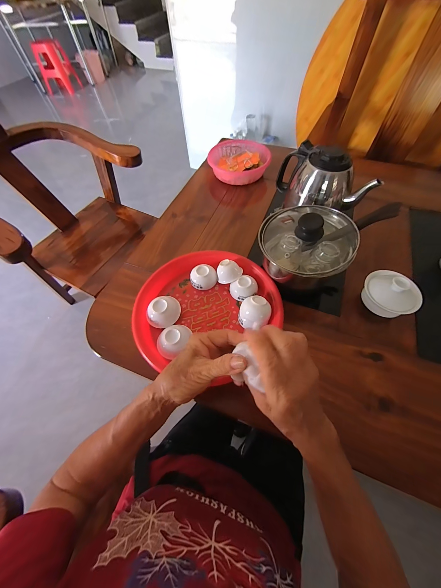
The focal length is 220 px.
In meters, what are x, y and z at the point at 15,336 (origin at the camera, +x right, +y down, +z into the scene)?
(-1.088, 0.226, 1.177)

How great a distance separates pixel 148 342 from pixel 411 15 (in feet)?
5.232

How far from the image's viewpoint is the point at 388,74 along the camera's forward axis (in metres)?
1.046

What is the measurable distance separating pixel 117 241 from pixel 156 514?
0.947 meters

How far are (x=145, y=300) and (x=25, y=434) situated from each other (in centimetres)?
106.4

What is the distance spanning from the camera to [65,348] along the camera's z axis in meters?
1.098

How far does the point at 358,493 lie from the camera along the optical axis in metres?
0.246

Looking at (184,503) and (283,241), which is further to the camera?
(283,241)

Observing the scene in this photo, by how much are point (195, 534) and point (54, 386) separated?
1.094 m

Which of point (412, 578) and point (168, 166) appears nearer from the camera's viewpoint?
point (412, 578)

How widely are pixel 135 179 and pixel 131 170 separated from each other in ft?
0.240

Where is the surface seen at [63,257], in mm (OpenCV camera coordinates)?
(-673, -156, 949)

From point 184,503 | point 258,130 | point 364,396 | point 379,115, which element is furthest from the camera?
point 258,130

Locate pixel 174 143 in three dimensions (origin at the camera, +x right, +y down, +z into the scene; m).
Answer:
(-0.401, -1.302, 1.925)

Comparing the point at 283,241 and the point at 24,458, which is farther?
the point at 24,458

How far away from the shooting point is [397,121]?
102.0cm

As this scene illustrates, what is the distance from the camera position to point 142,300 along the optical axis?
0.402 metres

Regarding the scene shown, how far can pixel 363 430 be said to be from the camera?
313 millimetres

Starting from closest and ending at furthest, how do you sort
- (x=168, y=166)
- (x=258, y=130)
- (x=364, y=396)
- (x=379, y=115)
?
(x=364, y=396), (x=379, y=115), (x=258, y=130), (x=168, y=166)

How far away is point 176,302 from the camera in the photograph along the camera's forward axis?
406 mm

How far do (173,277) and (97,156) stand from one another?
0.846 metres

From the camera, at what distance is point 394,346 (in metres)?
0.374

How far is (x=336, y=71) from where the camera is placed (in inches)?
43.37
